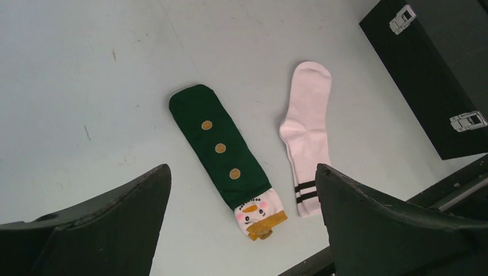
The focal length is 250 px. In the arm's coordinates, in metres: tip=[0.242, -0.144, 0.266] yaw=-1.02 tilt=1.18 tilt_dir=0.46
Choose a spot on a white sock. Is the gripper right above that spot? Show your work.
White sock: pixel (302, 129)
Spot straight below the gripper: (208, 196)
Error right in the image: about 0.162 m
Error up in the image: about 0.119 m
Image right, in the arm's axes = (cos(yaw), sin(yaw)) = (cos(-1.02), sin(-1.02)) = (0.523, -0.852)
Image up, in the arm's axes = (-sin(yaw), cos(yaw)) = (0.852, 0.523)
Move = error right * image right + error up * image up = 0.162 * (0.523, -0.852) + 0.119 * (0.852, 0.523) = (0.186, -0.076) m
Target = tip + move = (0.242, -0.144) + (0.186, -0.076) = (0.428, -0.220) m
Length of the move = sqrt(0.186^2 + (-0.076)^2) = 0.201 m
Lined up (within 0.02 m)? 0.201 >= 0.02, so no
